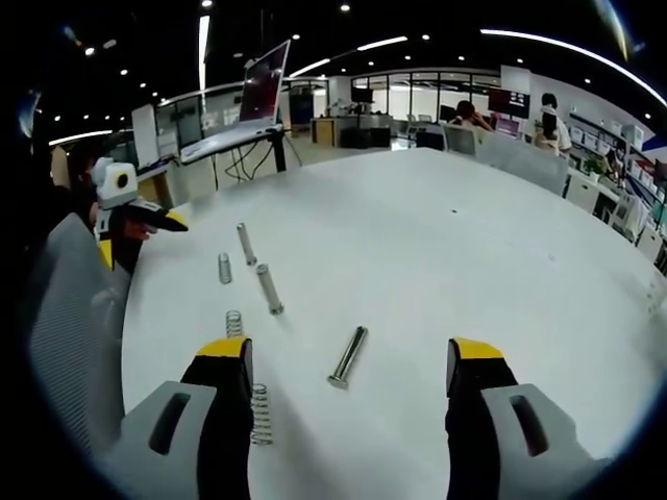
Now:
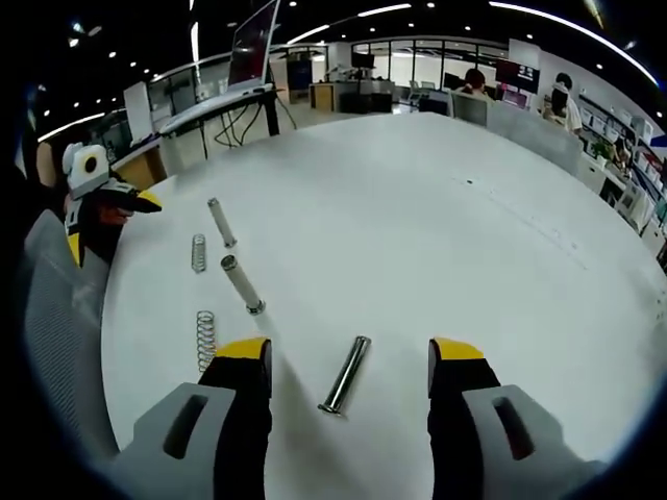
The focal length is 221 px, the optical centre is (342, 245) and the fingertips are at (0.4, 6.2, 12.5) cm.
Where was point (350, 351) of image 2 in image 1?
[352, 337]
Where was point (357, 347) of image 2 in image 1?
[358, 335]
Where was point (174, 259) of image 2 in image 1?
[200, 273]
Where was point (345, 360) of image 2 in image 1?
[349, 344]
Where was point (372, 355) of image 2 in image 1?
[370, 341]
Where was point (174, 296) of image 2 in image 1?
[202, 301]
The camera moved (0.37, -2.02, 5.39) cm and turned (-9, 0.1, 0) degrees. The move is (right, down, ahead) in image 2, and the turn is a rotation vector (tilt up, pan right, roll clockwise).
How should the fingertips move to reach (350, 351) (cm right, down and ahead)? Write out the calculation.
In image 1: (352, 337)
Lens distortion: small
With the camera's turn undone = (352, 337) rotated by (9, -0.1, 0) degrees = (351, 298)
Shift in y = 298 − 351 = -53 px
Pixels from centre = 298 − 245 = 53 px
Depth = (focal length × move down − pixels from centre × move ahead) ÷ shift = (221 × (-2.02) − 53 × 5.39) ÷ (-53) = (-446.42 − 285.67) ÷ (-53) = -732.09 ÷ (-53) = 13.8 cm
Right of the camera ≈ 0.6 cm
Down from the camera ≈ 7.2 cm
Offset = (right, down, depth) − fingertips = (0.6, 7.2, 13.8) − (0.4, 6.2, 12.5) = (0.2, 1.0, 1.3) cm
Between the fingers? maybe
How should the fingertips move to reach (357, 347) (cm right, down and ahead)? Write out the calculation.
In image 1: (358, 335)
Lens distortion: small
With the camera's turn undone = (358, 335) rotated by (9, -0.1, 0) degrees = (357, 297)
Shift in y = 297 − 347 = -50 px
Pixels from centre = 297 − 245 = 52 px
Depth = (focal length × move down − pixels from centre × move ahead) ÷ shift = (221 × (-2.02) − 52 × 5.39) ÷ (-50) = (-446.42 − 280.28) ÷ (-50) = -726.7 ÷ (-50) = 14.5 cm
Right of the camera ≈ 1.1 cm
Down from the camera ≈ 7.2 cm
Offset = (right, down, depth) − fingertips = (1.1, 7.2, 14.5) − (0.4, 6.2, 12.5) = (0.7, 1.0, 2.0) cm
Between the fingers? no
